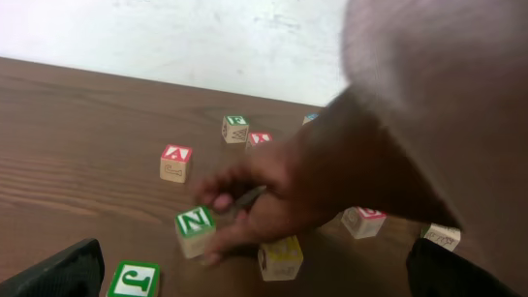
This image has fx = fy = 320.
Centering the tool tip on the pale block at (280, 254) calls for a sideways translation of 23 mm right.
The horizontal offset in the image from the tool tip to the cube at (176, 154) is 87 mm left.
Only counting the approach direction, the cube at (176, 154) is forward of the fingertip plane by 246 mm.
